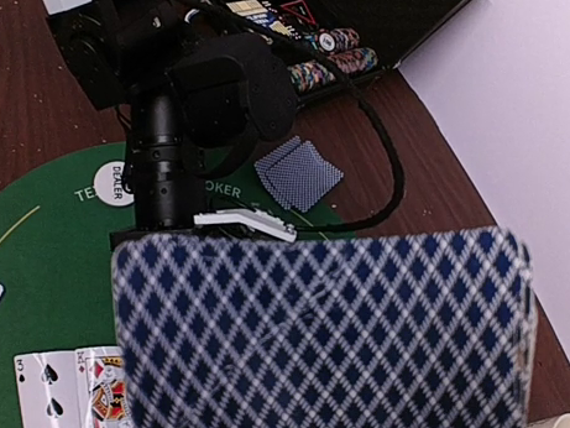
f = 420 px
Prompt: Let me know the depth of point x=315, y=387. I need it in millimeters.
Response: 52

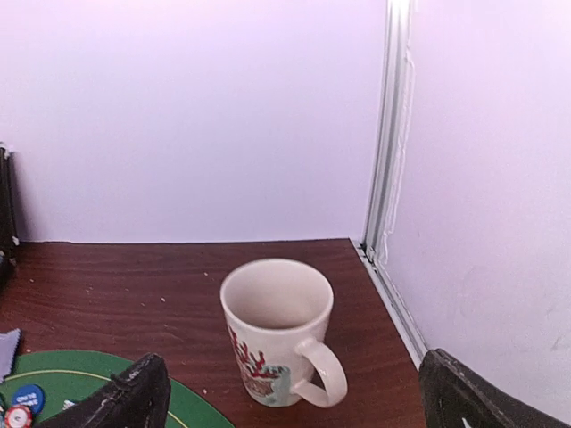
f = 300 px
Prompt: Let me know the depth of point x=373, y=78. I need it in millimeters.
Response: 475

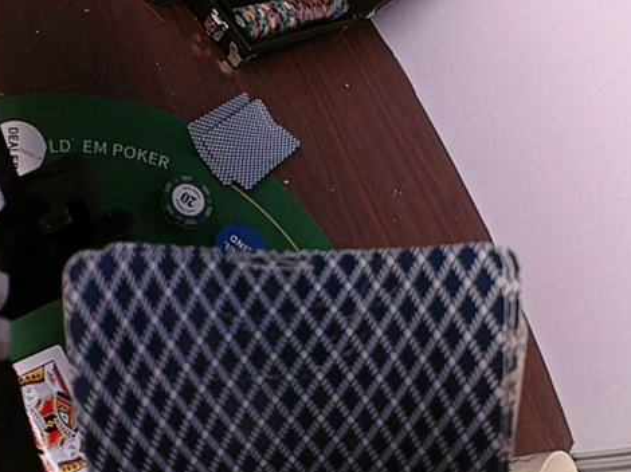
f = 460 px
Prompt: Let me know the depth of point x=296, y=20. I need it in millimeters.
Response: 453

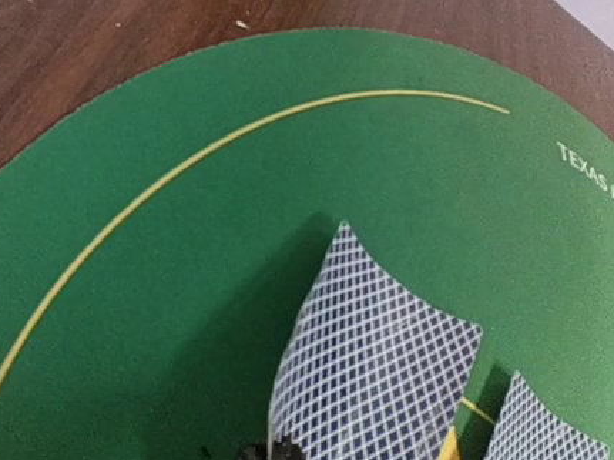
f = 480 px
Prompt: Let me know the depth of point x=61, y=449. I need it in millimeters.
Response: 93

